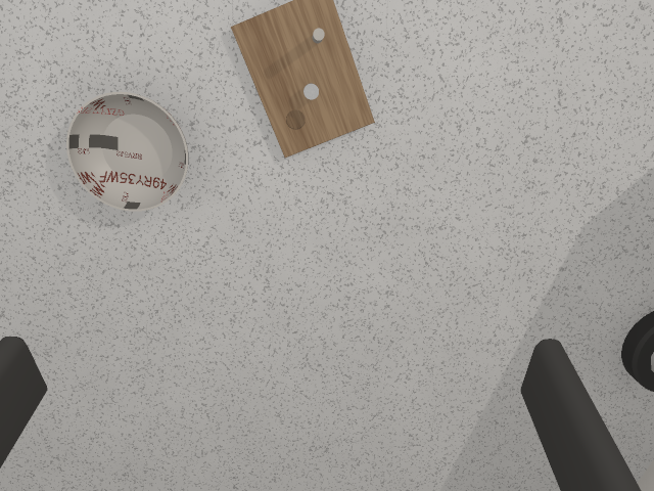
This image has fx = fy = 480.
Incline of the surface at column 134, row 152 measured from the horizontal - 0°
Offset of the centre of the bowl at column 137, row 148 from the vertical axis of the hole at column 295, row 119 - 5 in
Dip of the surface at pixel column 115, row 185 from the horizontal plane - 43°
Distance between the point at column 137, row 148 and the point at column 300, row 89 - 6 in
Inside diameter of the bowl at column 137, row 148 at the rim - 3 in
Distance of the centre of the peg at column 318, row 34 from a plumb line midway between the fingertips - 3 in
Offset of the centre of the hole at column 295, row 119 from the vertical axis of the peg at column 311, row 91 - 1 in
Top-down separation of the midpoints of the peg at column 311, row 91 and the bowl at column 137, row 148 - 6 in
